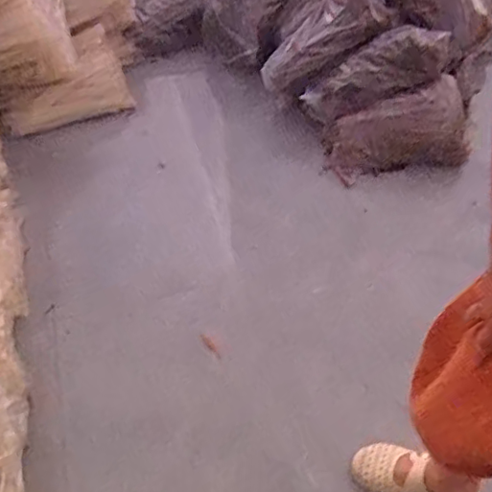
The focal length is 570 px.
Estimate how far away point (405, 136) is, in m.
1.562
